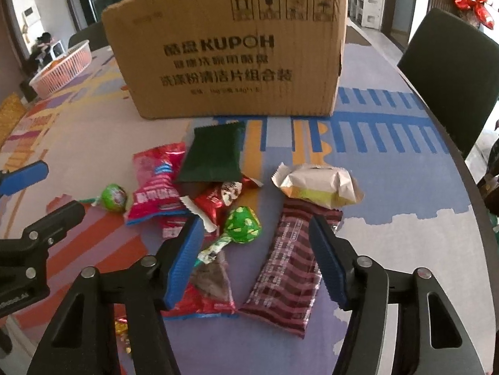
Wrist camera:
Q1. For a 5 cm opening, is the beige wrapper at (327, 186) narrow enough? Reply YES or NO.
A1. YES.

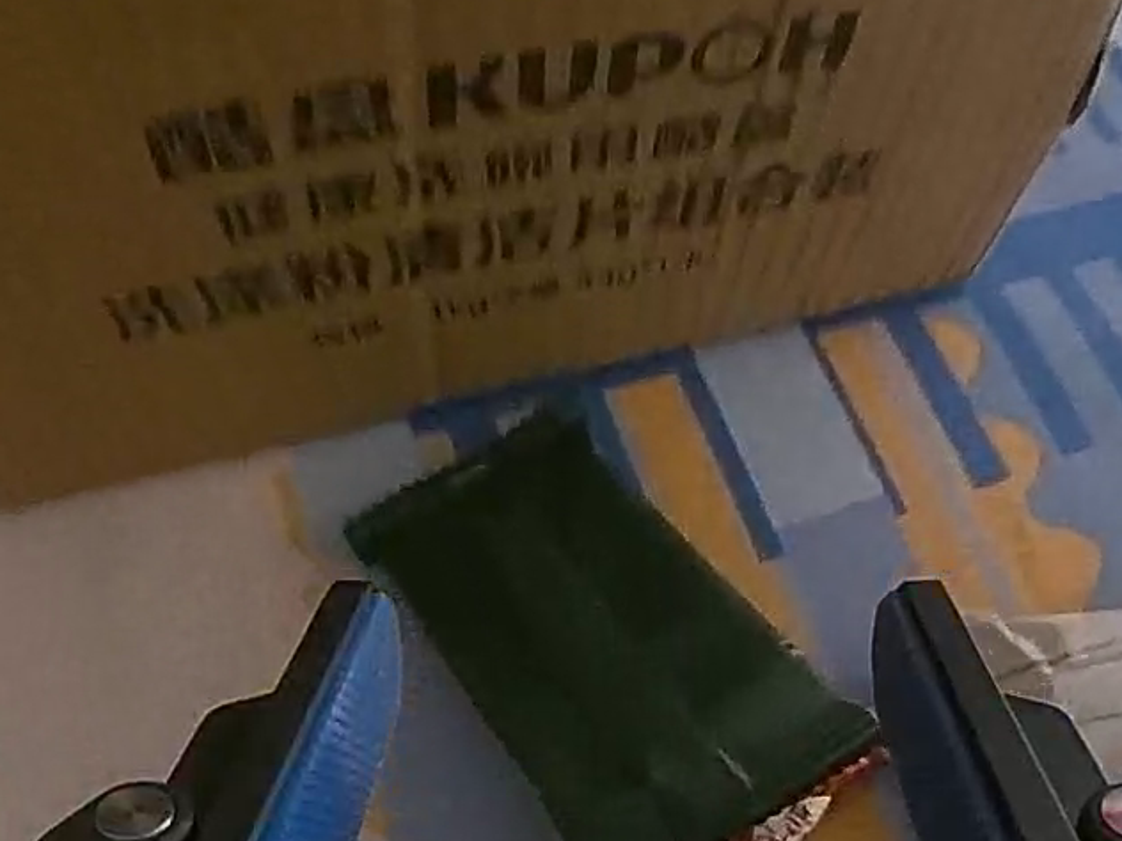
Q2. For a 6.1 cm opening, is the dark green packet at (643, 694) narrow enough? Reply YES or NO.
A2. YES.

